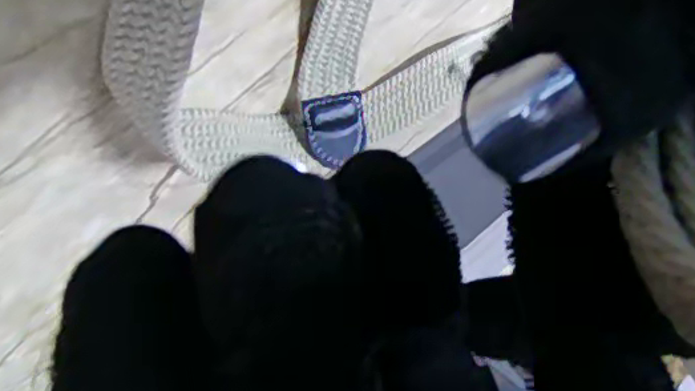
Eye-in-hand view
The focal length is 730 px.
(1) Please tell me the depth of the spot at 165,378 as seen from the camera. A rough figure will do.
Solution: Somewhere near 9 cm.
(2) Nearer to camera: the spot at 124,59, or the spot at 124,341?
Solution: The spot at 124,341 is closest.
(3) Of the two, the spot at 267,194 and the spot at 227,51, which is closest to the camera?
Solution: The spot at 267,194.
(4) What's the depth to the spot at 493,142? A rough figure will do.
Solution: The spot at 493,142 sits about 9 cm away.
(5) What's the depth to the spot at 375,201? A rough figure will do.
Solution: Roughly 10 cm.
